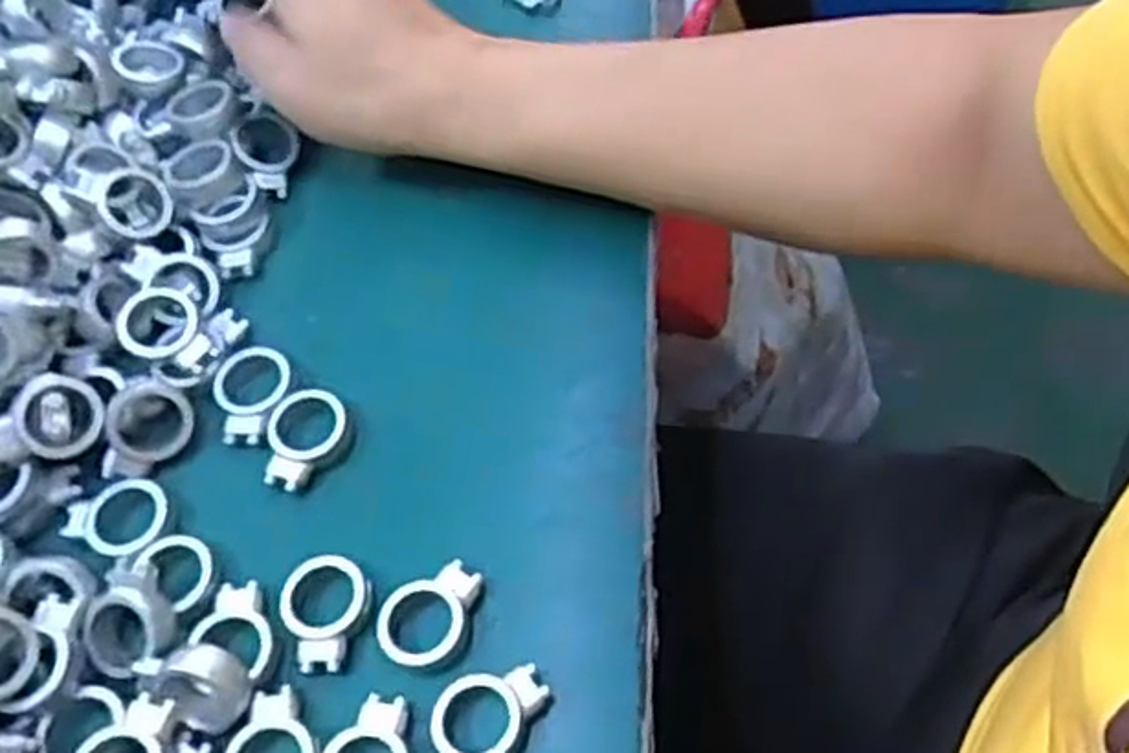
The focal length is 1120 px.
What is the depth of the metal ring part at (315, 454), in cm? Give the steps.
Endpoints: (303, 388), (302, 490)
Actual size: about 3.4 cm
Size in the image = sqrt((303 - 302)^2 + (490 - 388)^2) = 102 px
Depth = focal length * actual size / size in the image = 1120 * 3.4 / 102 = 37.3 cm
